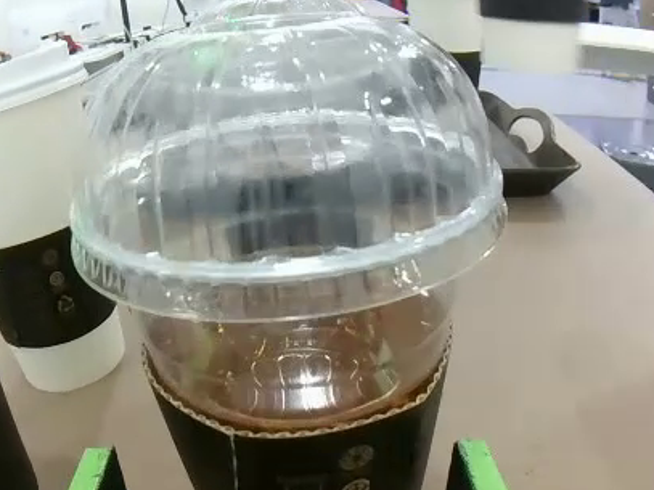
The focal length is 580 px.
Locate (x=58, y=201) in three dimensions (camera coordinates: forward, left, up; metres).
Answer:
(0.239, 0.118, 0.021)

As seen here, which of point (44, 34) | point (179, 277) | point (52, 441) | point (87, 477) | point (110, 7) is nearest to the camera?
point (179, 277)

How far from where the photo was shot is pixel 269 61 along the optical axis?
0.293ft

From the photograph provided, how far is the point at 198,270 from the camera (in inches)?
3.32

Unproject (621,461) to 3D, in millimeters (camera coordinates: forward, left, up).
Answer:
(217, -128, -90)

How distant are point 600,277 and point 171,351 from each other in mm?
326

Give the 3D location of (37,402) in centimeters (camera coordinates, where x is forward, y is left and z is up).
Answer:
(27.1, 15.2, -8.1)

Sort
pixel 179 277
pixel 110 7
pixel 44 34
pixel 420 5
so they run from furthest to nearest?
pixel 110 7 > pixel 44 34 > pixel 420 5 > pixel 179 277

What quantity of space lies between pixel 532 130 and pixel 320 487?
1.924 feet

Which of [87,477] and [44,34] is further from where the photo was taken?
[44,34]

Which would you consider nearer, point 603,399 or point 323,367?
point 323,367

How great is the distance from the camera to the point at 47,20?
2037mm

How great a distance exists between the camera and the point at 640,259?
369mm

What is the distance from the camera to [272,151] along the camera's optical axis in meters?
0.085

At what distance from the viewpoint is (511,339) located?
0.986 feet

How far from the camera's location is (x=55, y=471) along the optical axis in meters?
0.228

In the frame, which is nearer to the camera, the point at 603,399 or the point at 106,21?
the point at 603,399

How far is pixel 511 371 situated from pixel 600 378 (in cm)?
4.7

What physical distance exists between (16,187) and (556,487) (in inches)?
10.11

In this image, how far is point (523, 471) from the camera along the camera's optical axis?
0.718ft

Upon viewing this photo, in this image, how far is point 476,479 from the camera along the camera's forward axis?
113 mm

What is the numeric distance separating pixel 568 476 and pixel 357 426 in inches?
6.11

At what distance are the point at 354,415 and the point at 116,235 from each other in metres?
0.054
